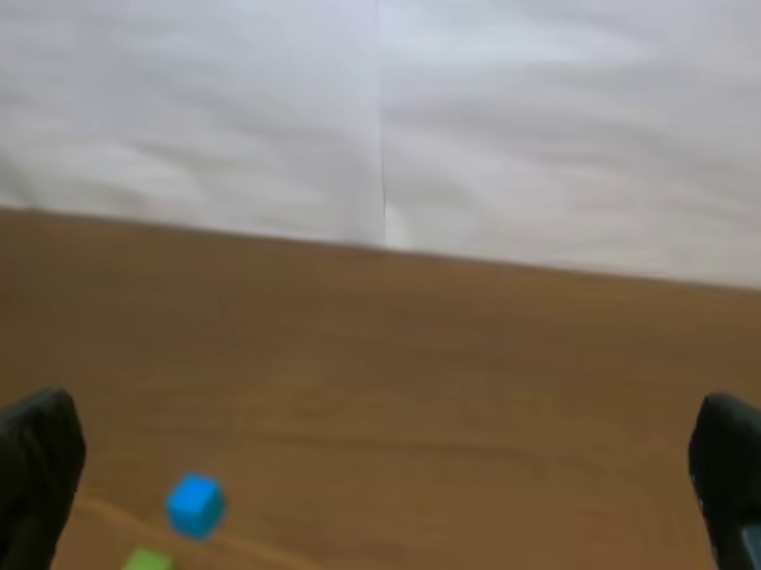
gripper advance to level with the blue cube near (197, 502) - 209 mm
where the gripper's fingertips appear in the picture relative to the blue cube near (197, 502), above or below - Above
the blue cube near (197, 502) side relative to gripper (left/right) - Left
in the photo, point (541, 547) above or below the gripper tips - Below
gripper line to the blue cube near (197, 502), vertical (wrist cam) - Down by 288 mm
